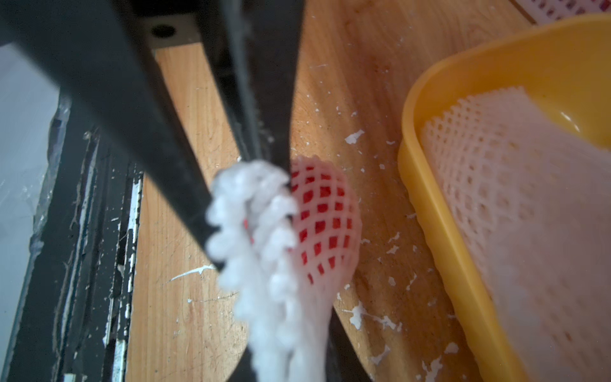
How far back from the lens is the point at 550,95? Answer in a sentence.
Its depth is about 6.5 inches.
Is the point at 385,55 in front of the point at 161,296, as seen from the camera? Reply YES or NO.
NO
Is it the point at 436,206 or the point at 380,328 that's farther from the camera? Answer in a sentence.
The point at 380,328 is further away.
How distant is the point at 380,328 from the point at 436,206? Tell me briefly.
Somewhere around 3.9 inches.
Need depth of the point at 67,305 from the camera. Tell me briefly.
8.1 inches, roughly.
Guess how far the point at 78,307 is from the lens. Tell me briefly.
8.0 inches or so.
